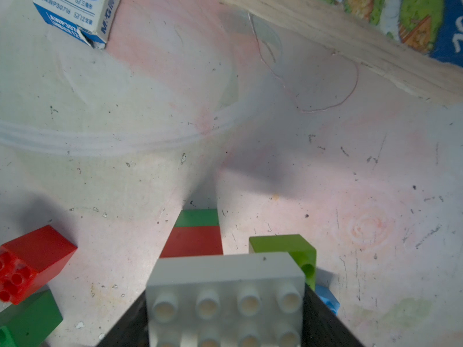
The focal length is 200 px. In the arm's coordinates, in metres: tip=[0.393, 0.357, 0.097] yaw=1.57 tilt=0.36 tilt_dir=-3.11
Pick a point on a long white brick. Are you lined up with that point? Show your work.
Long white brick: pixel (227, 279)
Where the gripper would land: (223, 291)
Gap right in the image ~ 0.002 m
Gap up in the image ~ 0.020 m
Image right, in the arm's axes = (cos(yaw), sin(yaw)) = (cos(1.57), sin(1.57)) = (0.001, 1.000)
Image up, in the arm's axes = (-sin(yaw), cos(yaw)) = (-1.000, 0.001)
Move = gap right * image right + gap up * image up = 0.002 * (0.001, 1.000) + 0.020 * (-1.000, 0.001) = (-0.020, 0.002) m
Goal = tip + move = (0.393, 0.357) + (-0.020, 0.002) = (0.373, 0.359) m
Distance to move = sqrt((-0.020)**2 + 0.002**2) = 0.02010 m
Lined up (within 0.02 m)? 0.02010 >= 0.02, so no
